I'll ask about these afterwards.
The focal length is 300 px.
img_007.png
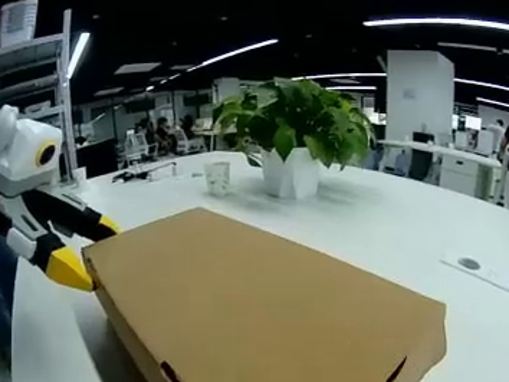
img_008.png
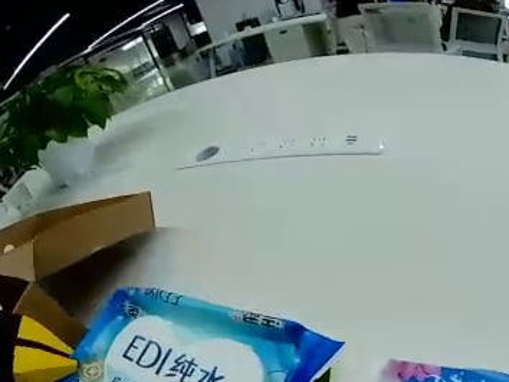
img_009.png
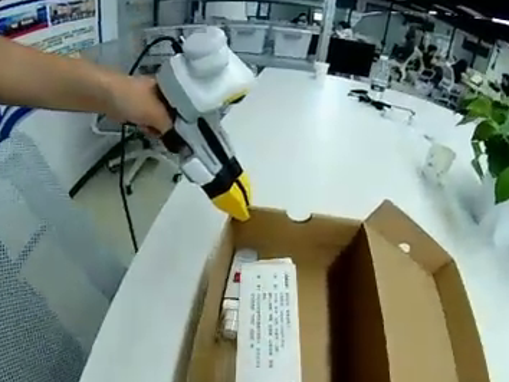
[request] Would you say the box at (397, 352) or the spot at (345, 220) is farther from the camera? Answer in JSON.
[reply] {"value": "spot at (345, 220)"}
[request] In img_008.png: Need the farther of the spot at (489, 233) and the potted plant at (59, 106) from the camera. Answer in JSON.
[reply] {"value": "potted plant at (59, 106)"}
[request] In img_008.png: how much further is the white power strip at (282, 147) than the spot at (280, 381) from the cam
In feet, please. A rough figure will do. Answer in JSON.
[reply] {"value_ft": 1}
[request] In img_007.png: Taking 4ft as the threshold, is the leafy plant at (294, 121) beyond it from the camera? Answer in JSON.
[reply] {"value": false}
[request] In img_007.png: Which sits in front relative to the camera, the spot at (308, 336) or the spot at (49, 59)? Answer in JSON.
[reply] {"value": "spot at (308, 336)"}
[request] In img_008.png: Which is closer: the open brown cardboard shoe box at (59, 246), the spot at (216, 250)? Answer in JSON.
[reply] {"value": "open brown cardboard shoe box at (59, 246)"}
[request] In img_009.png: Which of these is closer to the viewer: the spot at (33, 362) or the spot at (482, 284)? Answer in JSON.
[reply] {"value": "spot at (33, 362)"}
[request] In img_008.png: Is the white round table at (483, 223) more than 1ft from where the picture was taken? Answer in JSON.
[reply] {"value": false}
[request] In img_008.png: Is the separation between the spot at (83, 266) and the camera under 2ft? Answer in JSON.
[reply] {"value": true}
